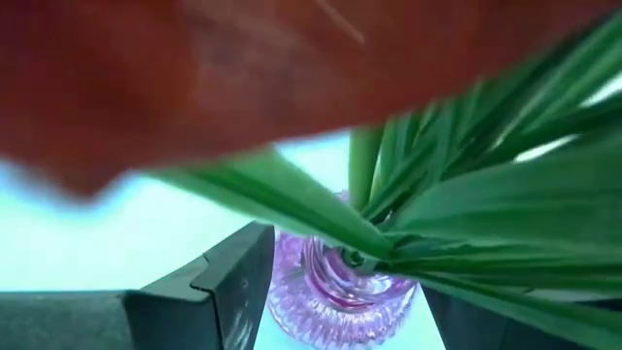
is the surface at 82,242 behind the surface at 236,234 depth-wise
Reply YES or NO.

YES

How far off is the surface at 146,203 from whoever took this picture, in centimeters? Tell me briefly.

Depth: 20 cm.

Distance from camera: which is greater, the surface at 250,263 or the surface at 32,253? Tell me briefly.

The surface at 32,253.

